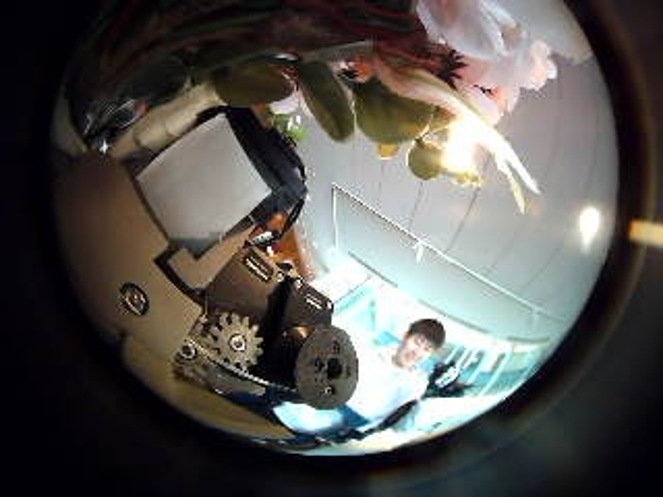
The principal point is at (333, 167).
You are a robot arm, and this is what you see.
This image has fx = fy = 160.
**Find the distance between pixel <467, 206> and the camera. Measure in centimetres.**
115.2 centimetres, roughly.

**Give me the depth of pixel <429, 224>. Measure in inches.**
Somewhere near 60.8 inches.

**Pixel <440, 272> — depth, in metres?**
About 1.467 metres.

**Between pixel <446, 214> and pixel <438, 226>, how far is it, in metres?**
Approximately 0.197 metres.

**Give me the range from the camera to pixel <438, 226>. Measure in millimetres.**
1454 millimetres or so.

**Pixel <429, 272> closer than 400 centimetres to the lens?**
yes

